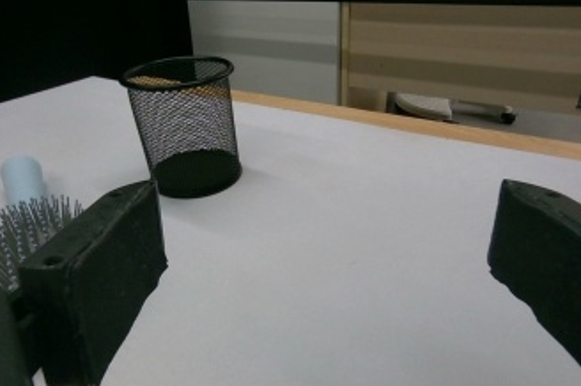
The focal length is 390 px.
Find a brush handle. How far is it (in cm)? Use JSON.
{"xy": [25, 188], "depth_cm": 30.5}
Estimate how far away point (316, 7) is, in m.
1.465
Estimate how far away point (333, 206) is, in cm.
30.4
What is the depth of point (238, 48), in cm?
172.0
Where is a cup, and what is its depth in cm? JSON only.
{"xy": [178, 85], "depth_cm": 27.1}
